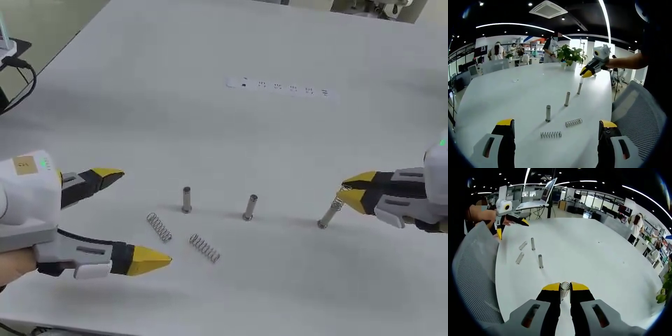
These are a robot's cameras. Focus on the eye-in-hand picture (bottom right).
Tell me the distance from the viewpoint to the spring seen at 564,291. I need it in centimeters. 10.6 centimeters
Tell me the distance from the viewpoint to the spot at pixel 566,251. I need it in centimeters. 34.0 centimeters
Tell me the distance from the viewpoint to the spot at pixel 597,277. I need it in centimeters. 25.4 centimeters
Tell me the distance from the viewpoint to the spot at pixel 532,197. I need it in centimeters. 382.8 centimeters
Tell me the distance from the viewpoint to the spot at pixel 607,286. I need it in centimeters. 22.1 centimeters
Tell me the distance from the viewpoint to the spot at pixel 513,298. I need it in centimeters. 14.4 centimeters
